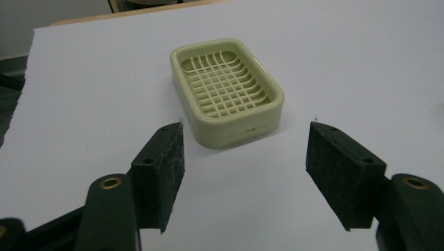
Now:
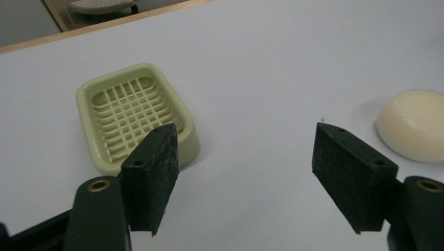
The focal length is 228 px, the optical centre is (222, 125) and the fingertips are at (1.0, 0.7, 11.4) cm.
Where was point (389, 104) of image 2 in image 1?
out of view
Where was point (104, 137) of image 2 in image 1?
[196, 97]
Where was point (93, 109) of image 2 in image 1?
[183, 72]
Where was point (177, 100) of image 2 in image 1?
[265, 73]
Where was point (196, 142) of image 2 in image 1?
[280, 113]
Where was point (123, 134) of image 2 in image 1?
[211, 97]
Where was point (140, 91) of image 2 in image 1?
[224, 63]
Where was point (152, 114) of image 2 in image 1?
[237, 84]
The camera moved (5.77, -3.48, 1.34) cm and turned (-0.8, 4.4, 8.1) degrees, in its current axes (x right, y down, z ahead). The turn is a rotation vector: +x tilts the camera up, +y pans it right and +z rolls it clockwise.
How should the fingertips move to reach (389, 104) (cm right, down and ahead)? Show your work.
Match in image 1: out of view, so can't triangulate
Depth ~ 20.7 cm
Right of the camera ~ 15.3 cm
Down from the camera ~ -2.0 cm
Offset = (right, down, depth) - fingertips = (15.3, -2.0, 20.7) - (1.0, 0.7, 11.4) = (14.3, -2.7, 9.3) cm
Is that point where the fingertips would close? no
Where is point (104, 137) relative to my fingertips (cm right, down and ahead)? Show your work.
Match in image 1: (196, 97)
Lens distortion: small
Corrected for the turn = (196, 97) rotated by (0.8, -4.4, -8.1) degrees = (174, 99)
Disparity in x = 174 - 104 = 70 px
Pixels from centre = 174 - 222 = -48 px
Depth = (focal length * move right - pixels from centre * move ahead) / disparity = (228 * 5.77 - (-48) * 1.34) / 70 = (1315.56 - (-64.32)) / 70 = 1379.88 / 70 = 19.7 cm
Right of the camera = (x - centre x) * depth / focal length = (104 - 222) * 19.7 / 228 = -10.2 cm
Down from the camera = (y - centre y) * depth / focal length = (137 - 125) * 19.7 / 228 = 1.0 cm
Offset = (right, down, depth) - fingertips = (-10.2, 1.0, 19.7) - (1.0, 0.7, 11.4) = (-11.2, 0.3, 8.3) cm
Is that point where the fingertips would close? no
